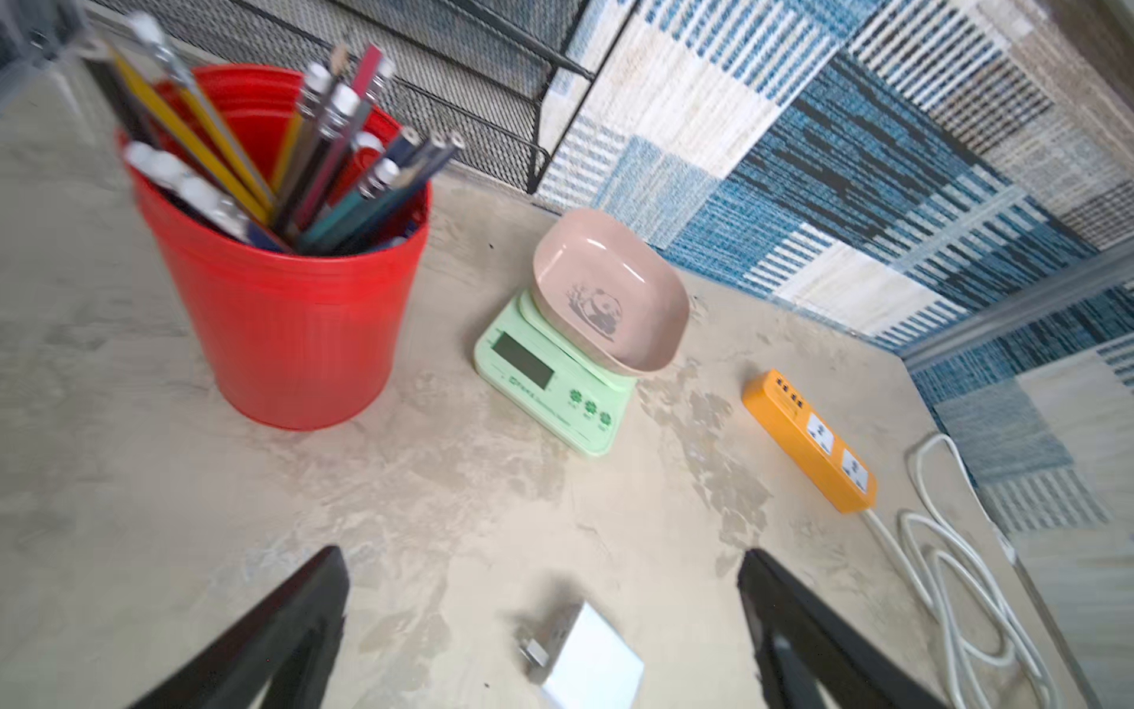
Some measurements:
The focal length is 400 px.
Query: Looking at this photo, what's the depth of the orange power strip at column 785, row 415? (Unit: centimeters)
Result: about 41.7 cm
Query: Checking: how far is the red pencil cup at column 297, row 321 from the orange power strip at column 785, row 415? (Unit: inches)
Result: about 17.4 in
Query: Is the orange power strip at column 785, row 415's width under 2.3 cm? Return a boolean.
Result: false
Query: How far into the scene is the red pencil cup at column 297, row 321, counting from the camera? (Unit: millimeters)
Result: about 161 mm
